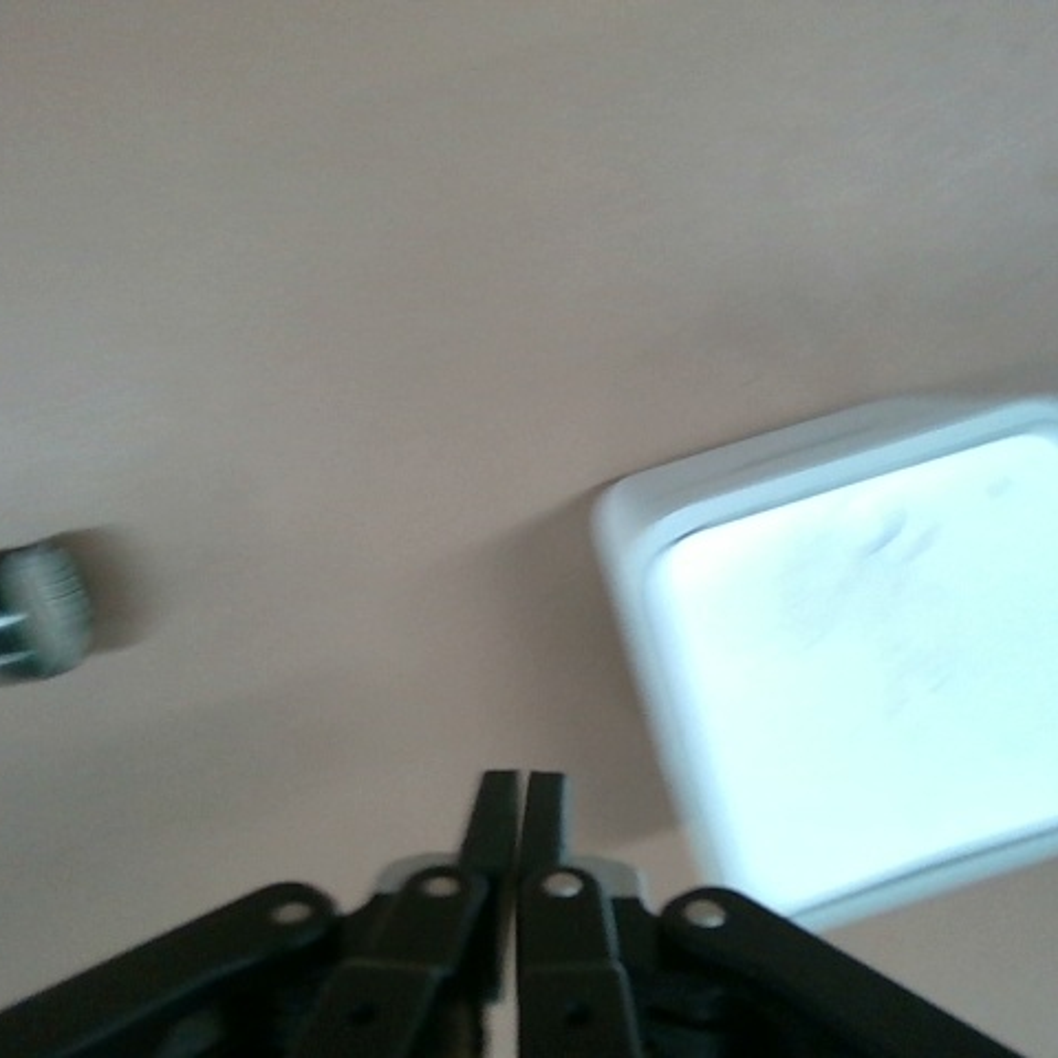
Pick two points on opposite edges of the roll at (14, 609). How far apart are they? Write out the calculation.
Real size ≈ 5.0 cm
Edge pixels: (0, 550), (31, 680)
Apparent size = √((31 - 0)² + (680 - 550)²) = 134 px
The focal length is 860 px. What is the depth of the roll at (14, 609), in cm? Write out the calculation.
Depth = focal length · real size / apparent size = 860 · 5.0 / 134 = 32.1 cm
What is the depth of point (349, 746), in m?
0.373
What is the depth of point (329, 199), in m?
0.329
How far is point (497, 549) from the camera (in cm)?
36.1
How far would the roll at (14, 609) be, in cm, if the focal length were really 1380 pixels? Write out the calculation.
Depth = focal length · real size / apparent size = 1380 · 5.0 / 134 = 51.5 cm
